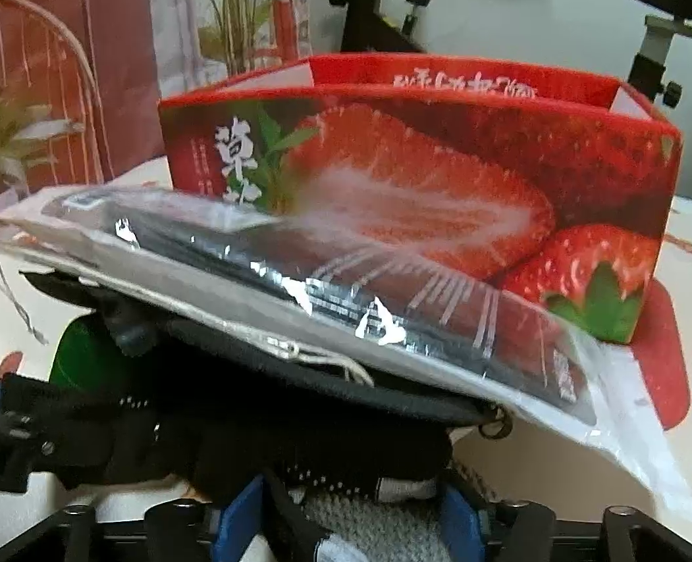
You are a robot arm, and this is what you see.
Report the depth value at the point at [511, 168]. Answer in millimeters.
230mm
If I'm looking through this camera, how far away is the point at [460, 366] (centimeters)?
14cm
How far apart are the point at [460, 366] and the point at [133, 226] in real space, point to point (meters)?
0.13m
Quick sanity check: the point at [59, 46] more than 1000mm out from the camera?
no
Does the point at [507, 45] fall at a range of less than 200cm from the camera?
yes
